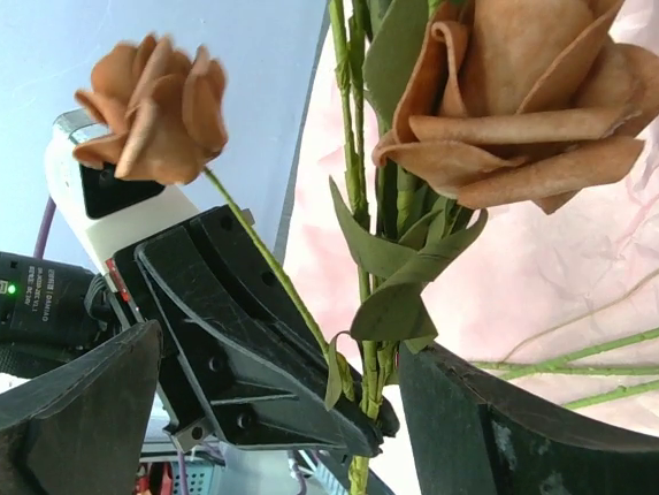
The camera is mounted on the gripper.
- If the stem at (271,265) slides right in the image, does the sideways gap between it and the rust-brown rose at (533,98) get smaller?
- yes
- If I tell someone to run a cable straight from the camera to one object, which needs more cable, the rust-brown rose at (533,98) or the stem at (271,265)?
- the stem
- If the rust-brown rose at (533,98) were slid sideways to the farther side edge of the photo, which edge would it reach, right or left?
- left
- If both were the same real size, which would look bigger in the photo: the stem at (271,265) or the rust-brown rose at (533,98)?
- the rust-brown rose
